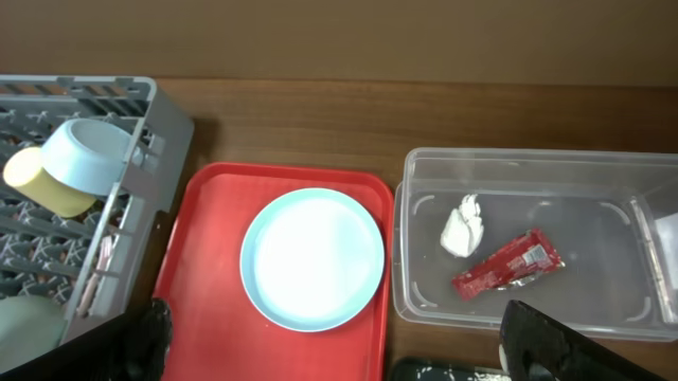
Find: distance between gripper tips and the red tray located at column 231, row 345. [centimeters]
38.7 centimeters.
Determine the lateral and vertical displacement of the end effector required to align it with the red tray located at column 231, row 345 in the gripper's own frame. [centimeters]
13.1 centimeters to the left; 28.1 centimeters down.
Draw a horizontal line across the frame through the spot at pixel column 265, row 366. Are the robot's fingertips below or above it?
Above.
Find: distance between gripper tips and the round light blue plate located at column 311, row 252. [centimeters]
36.8 centimeters.
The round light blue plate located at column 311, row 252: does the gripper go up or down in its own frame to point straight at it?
Down.
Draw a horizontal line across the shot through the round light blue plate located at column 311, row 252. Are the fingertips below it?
Yes.
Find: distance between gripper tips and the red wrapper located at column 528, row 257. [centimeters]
39.8 centimeters.
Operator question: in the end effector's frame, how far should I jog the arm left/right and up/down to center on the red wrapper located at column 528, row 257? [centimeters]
23.1 centimeters to the right; 17.6 centimeters down.
